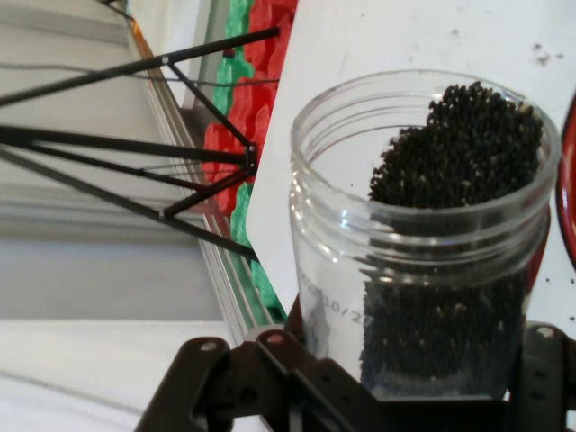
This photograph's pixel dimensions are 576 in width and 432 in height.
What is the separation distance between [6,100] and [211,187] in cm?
31.7

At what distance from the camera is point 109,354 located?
0.803 m

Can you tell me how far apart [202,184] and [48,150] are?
36.2cm

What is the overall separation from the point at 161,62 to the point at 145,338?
1.397 ft

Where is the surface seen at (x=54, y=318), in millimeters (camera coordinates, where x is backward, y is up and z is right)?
(-839, -157, -357)

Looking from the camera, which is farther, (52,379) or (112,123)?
(112,123)

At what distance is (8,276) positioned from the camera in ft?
2.925

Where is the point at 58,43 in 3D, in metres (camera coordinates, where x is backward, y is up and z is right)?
(-2.349, 0.736, -0.985)

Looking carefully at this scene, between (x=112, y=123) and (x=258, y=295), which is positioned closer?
(x=258, y=295)

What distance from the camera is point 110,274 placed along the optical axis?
0.966 m

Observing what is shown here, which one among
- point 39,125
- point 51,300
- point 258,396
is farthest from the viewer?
point 39,125

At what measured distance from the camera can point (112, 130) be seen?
1.637 m

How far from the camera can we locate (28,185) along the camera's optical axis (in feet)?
3.351

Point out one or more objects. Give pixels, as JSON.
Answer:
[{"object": "jar", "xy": [423, 244]}]

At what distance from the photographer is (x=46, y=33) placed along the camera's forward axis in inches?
95.58

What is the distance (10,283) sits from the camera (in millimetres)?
880

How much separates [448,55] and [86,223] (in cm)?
80.5

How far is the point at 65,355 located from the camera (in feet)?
2.553
